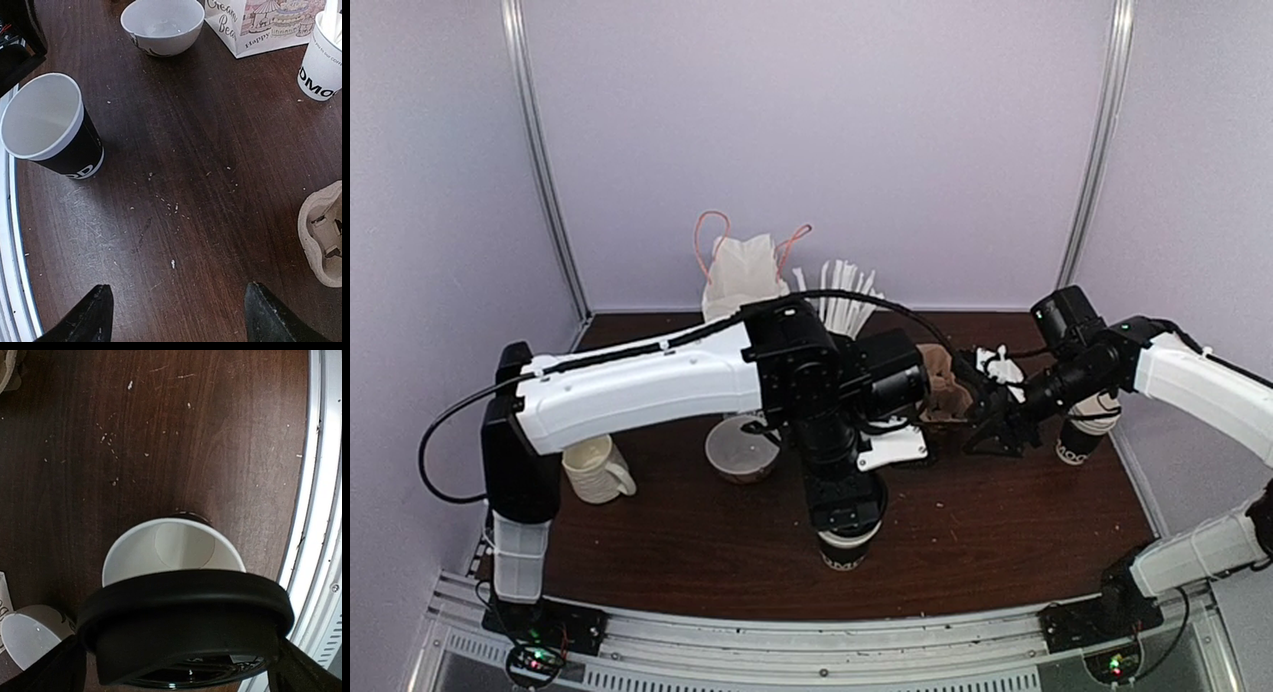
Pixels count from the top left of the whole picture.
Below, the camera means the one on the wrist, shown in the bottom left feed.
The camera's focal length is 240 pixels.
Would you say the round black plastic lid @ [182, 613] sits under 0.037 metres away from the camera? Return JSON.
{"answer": false}
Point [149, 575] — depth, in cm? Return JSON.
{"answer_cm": 6.4}
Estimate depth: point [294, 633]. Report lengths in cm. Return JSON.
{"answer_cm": 24.8}
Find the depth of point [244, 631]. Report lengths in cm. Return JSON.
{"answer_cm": 6.1}
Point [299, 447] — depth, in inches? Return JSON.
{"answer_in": 8.2}
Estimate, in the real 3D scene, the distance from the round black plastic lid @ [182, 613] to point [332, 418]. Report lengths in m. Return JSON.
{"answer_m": 0.252}
